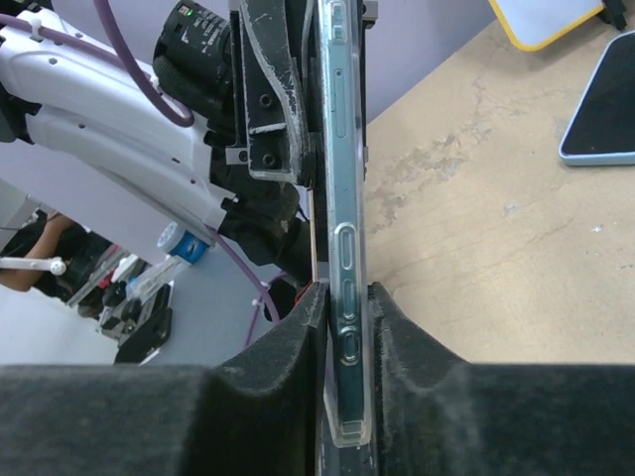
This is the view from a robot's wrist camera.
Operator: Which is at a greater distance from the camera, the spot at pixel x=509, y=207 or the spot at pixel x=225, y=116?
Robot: the spot at pixel x=509, y=207
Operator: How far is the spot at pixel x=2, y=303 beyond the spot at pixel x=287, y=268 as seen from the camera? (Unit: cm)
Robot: about 217.6 cm
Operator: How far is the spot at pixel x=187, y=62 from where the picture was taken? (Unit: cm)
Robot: about 29.4 cm
